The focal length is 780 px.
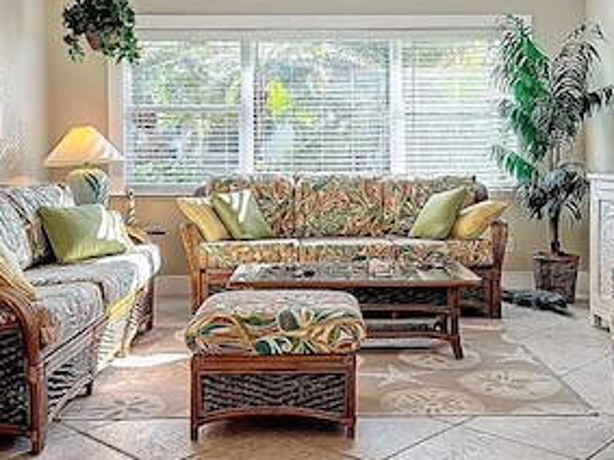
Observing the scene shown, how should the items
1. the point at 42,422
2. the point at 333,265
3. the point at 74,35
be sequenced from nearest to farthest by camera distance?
the point at 42,422 → the point at 333,265 → the point at 74,35

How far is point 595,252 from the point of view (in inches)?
192

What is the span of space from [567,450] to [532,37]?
4.06 metres

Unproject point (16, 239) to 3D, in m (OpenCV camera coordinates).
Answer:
(-1.43, 0.04, 3.93)

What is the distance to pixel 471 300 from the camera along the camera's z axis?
5.17m

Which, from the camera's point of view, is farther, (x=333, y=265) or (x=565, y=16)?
(x=565, y=16)

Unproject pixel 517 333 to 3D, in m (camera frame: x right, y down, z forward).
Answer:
(1.23, 0.58, 4.62)

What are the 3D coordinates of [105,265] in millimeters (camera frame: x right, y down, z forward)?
(-1013, 168, 4012)

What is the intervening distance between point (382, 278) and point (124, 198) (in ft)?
9.11

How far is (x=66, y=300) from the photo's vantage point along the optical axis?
312 centimetres

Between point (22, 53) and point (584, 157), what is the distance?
4.34m

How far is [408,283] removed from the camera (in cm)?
387

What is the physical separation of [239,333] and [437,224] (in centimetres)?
265

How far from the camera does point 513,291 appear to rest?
574cm

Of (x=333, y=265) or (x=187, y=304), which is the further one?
(x=187, y=304)

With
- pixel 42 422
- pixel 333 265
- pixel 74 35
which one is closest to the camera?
pixel 42 422

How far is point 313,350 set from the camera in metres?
2.91

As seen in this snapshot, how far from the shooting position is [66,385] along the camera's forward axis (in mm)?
3123

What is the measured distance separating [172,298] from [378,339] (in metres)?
2.11

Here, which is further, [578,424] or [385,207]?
[385,207]

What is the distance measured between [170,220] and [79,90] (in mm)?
1242

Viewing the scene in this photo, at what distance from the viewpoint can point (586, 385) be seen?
3583mm

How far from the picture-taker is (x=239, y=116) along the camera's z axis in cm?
611
